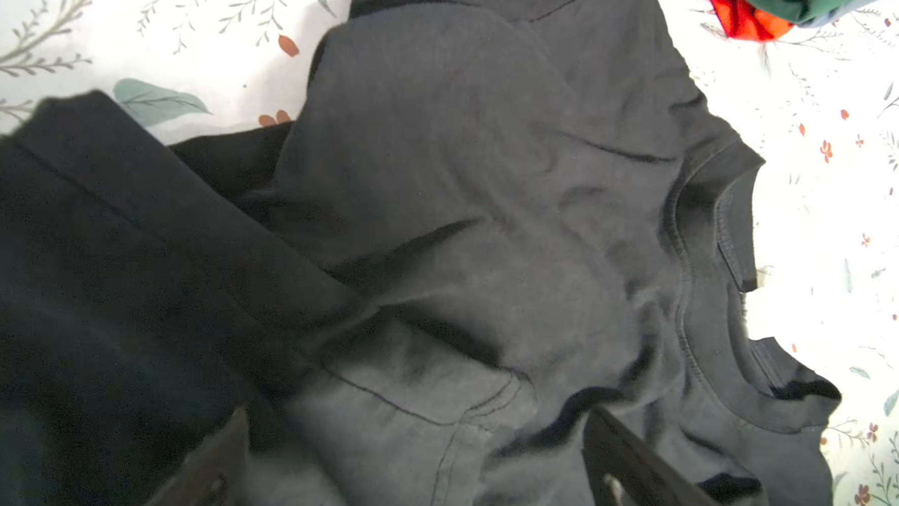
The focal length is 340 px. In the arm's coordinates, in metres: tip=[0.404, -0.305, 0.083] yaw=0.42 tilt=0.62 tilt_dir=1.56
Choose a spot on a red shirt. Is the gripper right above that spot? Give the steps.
Red shirt: at (737, 17)
Where the gripper would land: (380, 382)
Gap right in the picture ≈ 0.240 m
Gap up in the picture ≈ 0.194 m
Picture right, in the arm's axes = (cos(yaw), sin(yaw)) = (cos(0.42), sin(0.42)) = (0.913, 0.408)
Picture up, in the arm's axes = (-sin(yaw), cos(yaw)) = (-0.408, 0.913)
Move = gap right × picture right + gap up × picture up = 0.240 × (0.913, 0.408) + 0.194 × (-0.408, 0.913) = (0.140, 0.275) m
New position = tip + move = (0.404, -0.305) + (0.140, 0.275) = (0.544, -0.030) m
Distance to move = √(0.140² + 0.275²) = 0.309 m
Lined up (within 0.02 m)? 0.309 ≥ 0.02, so no
